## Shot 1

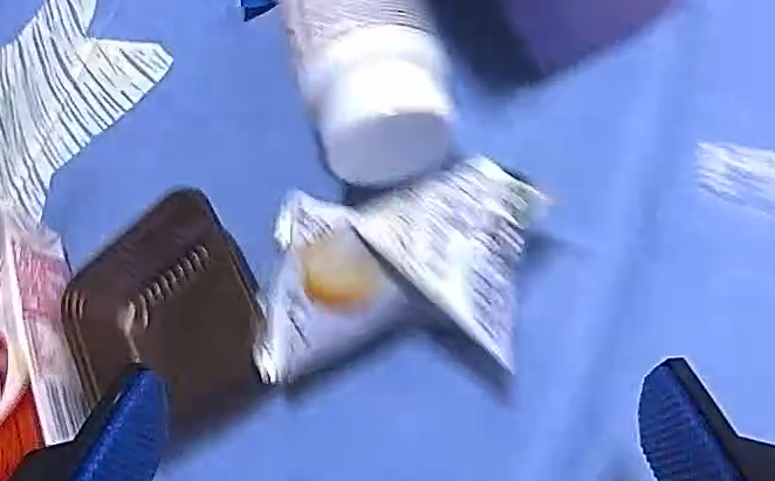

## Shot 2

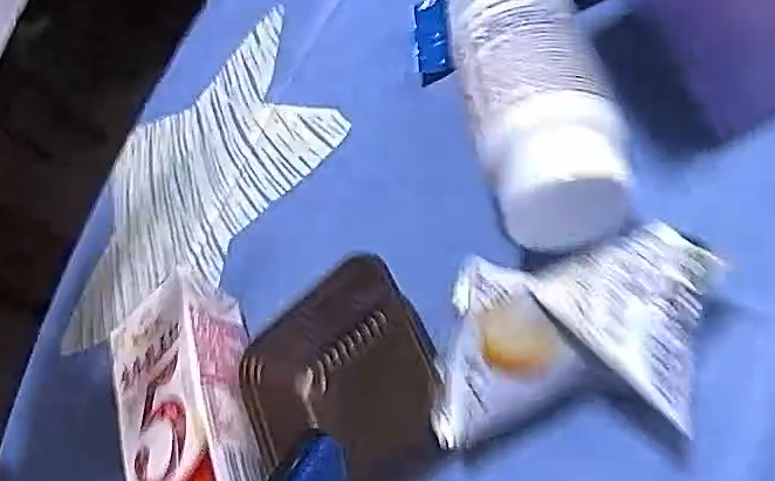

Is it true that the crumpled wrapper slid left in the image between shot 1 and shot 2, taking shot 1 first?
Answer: no
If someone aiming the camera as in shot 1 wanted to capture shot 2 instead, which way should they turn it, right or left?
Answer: left
